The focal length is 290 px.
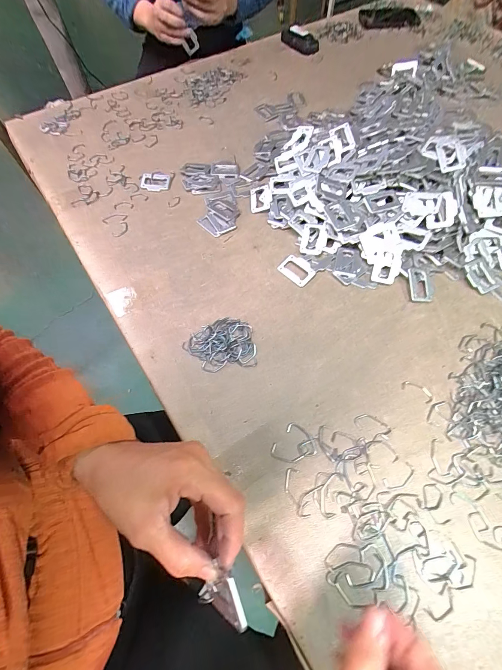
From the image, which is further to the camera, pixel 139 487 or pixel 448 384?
pixel 448 384

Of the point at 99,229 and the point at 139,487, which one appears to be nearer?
the point at 139,487

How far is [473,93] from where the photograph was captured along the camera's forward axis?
0.690 meters

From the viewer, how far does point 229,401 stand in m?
0.360

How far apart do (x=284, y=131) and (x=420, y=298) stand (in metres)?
0.446

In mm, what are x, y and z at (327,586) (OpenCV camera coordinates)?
(73, 241, 281)

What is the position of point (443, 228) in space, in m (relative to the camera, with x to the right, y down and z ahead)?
(0.292, -0.161, 0.444)

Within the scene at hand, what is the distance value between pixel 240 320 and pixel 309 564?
0.282m

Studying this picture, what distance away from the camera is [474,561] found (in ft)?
0.955

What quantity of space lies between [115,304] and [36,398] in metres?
0.196

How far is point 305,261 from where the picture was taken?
45.1 cm

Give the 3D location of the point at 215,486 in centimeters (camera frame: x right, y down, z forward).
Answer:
(-2.3, 9.8, 19.0)

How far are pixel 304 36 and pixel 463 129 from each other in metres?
0.571

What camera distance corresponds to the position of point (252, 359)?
0.382 m

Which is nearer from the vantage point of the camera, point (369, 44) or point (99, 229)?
point (99, 229)

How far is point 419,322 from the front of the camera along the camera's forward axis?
0.409 meters

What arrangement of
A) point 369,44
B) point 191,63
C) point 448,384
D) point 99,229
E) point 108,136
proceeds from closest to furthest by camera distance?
point 448,384 → point 99,229 → point 108,136 → point 191,63 → point 369,44

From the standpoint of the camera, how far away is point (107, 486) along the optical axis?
19.4cm

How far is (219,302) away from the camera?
1.384ft

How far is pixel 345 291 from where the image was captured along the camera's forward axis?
43.4 cm

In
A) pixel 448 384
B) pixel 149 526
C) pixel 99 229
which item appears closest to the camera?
pixel 149 526

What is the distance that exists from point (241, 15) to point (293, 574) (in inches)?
55.44

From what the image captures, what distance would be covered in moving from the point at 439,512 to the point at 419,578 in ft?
0.214
